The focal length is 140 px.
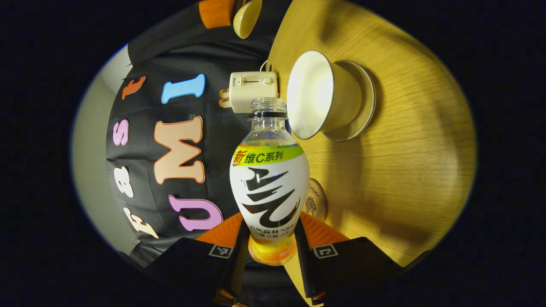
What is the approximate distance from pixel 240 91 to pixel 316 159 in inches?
14.32

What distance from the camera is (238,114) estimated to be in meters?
0.74

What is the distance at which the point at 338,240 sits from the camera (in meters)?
0.07

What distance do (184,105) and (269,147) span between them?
2.892 ft

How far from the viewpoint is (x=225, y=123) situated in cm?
73.3

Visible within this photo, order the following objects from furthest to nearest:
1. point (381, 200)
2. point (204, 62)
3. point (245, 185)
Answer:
point (204, 62)
point (381, 200)
point (245, 185)

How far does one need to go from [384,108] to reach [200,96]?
89.6cm

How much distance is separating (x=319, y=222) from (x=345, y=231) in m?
0.10

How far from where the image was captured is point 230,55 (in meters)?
0.68

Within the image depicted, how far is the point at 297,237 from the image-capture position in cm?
9.2

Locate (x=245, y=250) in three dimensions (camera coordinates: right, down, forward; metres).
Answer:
(-0.022, 0.084, 0.082)

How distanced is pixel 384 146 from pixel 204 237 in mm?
183

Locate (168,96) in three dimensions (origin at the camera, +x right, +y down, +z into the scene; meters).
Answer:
(-0.707, -0.455, 0.639)

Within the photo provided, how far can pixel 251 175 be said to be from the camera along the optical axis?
79 millimetres

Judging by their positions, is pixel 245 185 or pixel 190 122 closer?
pixel 245 185

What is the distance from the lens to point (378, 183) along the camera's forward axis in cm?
11.0

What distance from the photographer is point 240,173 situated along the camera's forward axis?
0.08 m

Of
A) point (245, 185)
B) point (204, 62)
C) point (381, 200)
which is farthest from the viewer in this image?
point (204, 62)

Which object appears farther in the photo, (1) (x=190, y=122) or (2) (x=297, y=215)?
(1) (x=190, y=122)

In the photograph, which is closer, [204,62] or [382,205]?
[382,205]

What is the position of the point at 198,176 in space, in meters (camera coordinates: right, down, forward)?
(-0.433, 0.137, 0.697)

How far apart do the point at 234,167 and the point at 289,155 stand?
3.6 centimetres

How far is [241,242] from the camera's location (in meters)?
0.08
